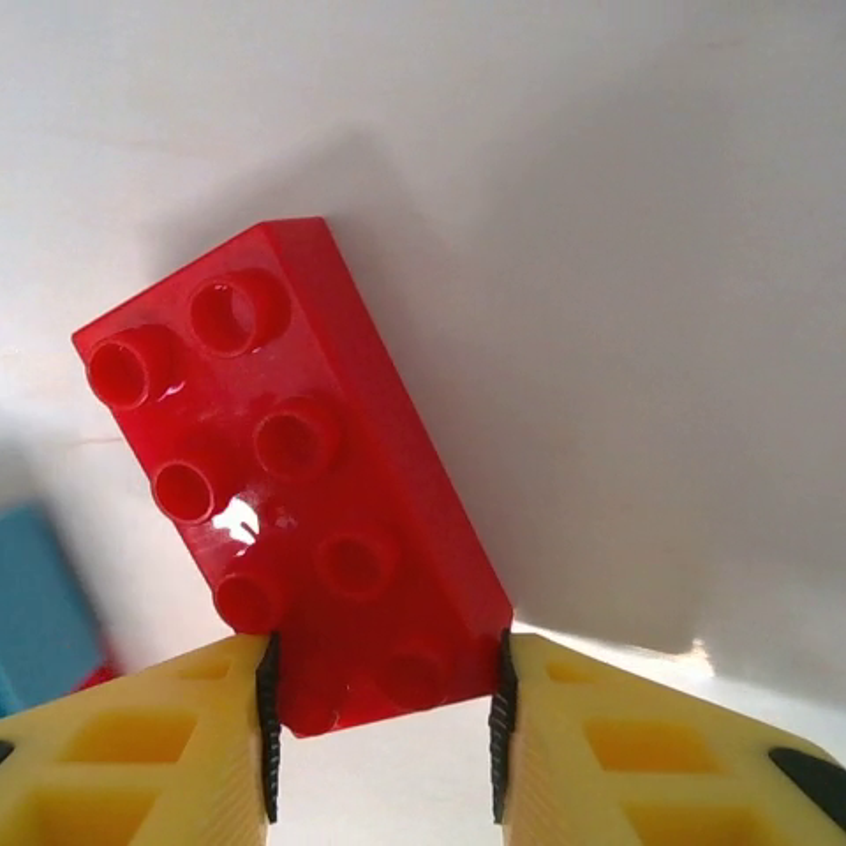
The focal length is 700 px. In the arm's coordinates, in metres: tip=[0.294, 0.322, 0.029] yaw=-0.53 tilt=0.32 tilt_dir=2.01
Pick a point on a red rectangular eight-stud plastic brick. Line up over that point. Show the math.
Red rectangular eight-stud plastic brick: at (289, 480)
Where the gripper would land: (387, 670)
Error right in the picture ≈ -0.011 m
Error up in the picture ≈ 0.028 m
Picture right, in the arm's axes = (cos(yaw), sin(yaw)) = (cos(-0.53), sin(-0.53)) = (0.863, -0.506)
Picture up, in the arm's axes = (-sin(yaw), cos(yaw)) = (0.506, 0.863)
Move = error right × picture right + error up × picture up = -0.011 × (0.863, -0.506) + 0.028 × (0.506, 0.863) = (0.005, 0.030) m
New position = tip + move = (0.294, 0.322) + (0.005, 0.030) = (0.299, 0.352) m
Length of the move = √(0.005² + 0.030²) = 0.030 m
Lined up already (within 0.02 m)? 0.030 ≥ 0.02, so no
